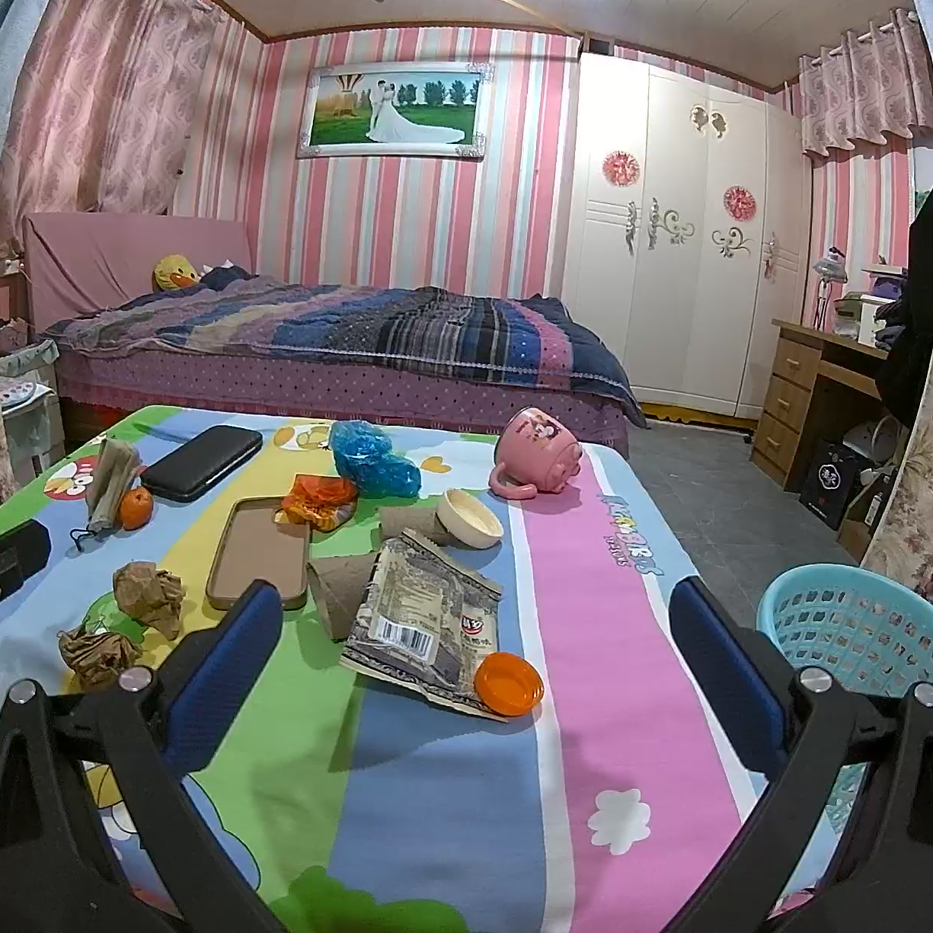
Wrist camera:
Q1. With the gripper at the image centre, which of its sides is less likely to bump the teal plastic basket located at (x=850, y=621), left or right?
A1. left

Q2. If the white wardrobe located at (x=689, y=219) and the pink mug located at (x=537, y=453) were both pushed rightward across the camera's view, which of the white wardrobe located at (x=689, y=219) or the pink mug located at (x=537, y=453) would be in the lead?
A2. the white wardrobe

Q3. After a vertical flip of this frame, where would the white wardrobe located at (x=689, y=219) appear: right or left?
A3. right

